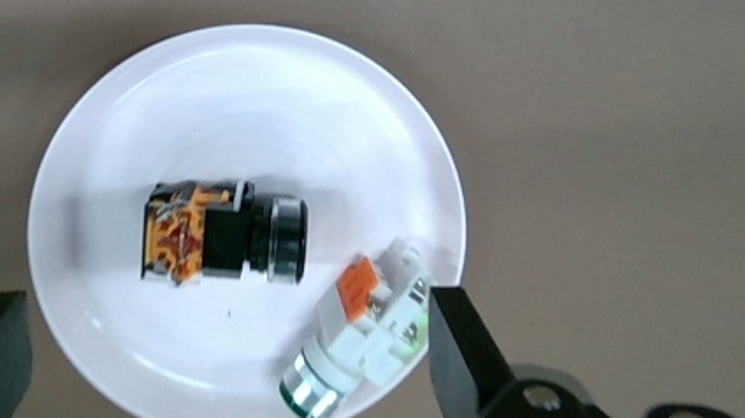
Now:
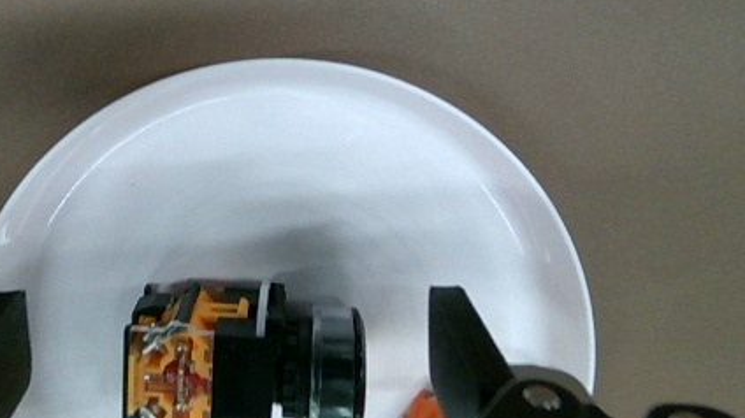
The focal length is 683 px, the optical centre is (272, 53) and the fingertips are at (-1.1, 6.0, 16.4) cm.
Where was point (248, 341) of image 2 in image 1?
[228, 214]
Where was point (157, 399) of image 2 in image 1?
[165, 253]
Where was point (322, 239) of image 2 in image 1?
[281, 153]
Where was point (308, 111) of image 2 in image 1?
[275, 63]
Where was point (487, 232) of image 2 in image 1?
[398, 154]
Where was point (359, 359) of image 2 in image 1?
[302, 230]
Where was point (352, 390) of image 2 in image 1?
[296, 249]
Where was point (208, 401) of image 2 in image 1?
[200, 255]
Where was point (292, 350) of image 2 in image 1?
[258, 223]
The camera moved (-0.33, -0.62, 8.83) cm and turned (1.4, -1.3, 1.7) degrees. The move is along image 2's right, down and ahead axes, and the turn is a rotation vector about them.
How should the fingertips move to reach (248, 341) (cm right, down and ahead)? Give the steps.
Match in image 1: (228, 214)
Lens distortion: small
With the camera's turn undone = (228, 214) rotated by (-1.4, 1.3, -1.7) degrees = (248, 233)
Disparity in y = 233 − 341 = -108 px
Pixels from centre = 233 − 53 = 180 px
Depth = (focal length × move down − pixels from centre × move ahead) ÷ disparity = (683 × (-0.62) − 180 × 8.83) ÷ (-108) = (-423.46 − 1589.4) ÷ (-108) = -2012.86 ÷ (-108) = 18.6 cm
Right of the camera = (x − centre x) × depth ÷ focal length = (248 − 272) × 18.6 ÷ 683 = -0.7 cm
Down from the camera = (y − centre y) × depth ÷ focal length = (341 − 53) × 18.6 ÷ 683 = 7.8 cm
From the fingertips = (right, down, depth) − fingertips = (-0.7, 7.8, 18.6) − (-1.1, 6.0, 16.4) = (0.4, 1.8, 2.2) cm
Between the fingers? no
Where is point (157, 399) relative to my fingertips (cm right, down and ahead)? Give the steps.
Match in image 1: (165, 253)
Lens distortion: small
With the camera's turn undone = (165, 253) rotated by (-1.4, 1.3, -1.7) degrees = (186, 273)
Disparity in y = 273 − 399 = -126 px
Pixels from centre = 273 − 53 = 220 px
Depth = (focal length × move down − pixels from centre × move ahead) ÷ disparity = (683 × (-0.62) − 220 × 8.83) ÷ (-126) = (-423.46 − 1942.6) ÷ (-126) = -2366.06 ÷ (-126) = 18.8 cm
Right of the camera = (x − centre x) × depth ÷ focal length = (157 − 272) × 18.8 ÷ 683 = -3.2 cm
Down from the camera = (y − centre y) × depth ÷ focal length = (399 − 53) × 18.8 ÷ 683 = 9.5 cm
From the fingertips = (right, down, depth) − fingertips = (-3.2, 9.5, 18.8) − (-1.1, 6.0, 16.4) = (-2.1, 3.5, 2.4) cm
Between the fingers? no
